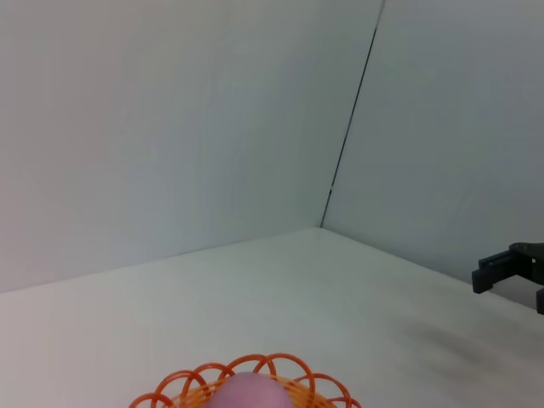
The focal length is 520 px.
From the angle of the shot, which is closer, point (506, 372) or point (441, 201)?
point (506, 372)

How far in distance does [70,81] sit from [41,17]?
2.23 inches

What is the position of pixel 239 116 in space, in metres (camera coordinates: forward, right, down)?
(0.653, -0.034, -0.113)

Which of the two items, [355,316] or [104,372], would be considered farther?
[355,316]

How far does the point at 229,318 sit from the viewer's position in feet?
1.686

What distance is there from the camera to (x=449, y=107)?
2.744 ft

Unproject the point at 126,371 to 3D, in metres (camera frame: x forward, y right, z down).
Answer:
(0.391, -0.105, 0.124)

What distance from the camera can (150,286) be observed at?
540mm

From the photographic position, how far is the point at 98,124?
0.482 metres

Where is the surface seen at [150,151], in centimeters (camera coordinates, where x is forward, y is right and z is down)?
(54.7, -12.3, -5.8)

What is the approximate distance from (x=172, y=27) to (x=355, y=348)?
36.7 cm

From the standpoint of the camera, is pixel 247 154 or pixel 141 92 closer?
pixel 141 92

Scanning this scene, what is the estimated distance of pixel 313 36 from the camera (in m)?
0.730

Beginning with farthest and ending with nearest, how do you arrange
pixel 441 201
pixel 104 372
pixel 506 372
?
pixel 441 201 → pixel 506 372 → pixel 104 372

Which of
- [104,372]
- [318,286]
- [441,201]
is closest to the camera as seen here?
[104,372]

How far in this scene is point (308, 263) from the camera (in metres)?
0.742

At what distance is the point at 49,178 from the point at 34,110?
6.3 centimetres

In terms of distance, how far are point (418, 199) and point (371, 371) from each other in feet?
1.517

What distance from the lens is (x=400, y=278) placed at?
30.71 inches

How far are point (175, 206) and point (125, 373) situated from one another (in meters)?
0.255

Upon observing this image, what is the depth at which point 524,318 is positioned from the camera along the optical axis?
739 millimetres

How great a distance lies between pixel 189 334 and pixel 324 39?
19.12 inches

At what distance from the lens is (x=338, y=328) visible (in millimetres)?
553
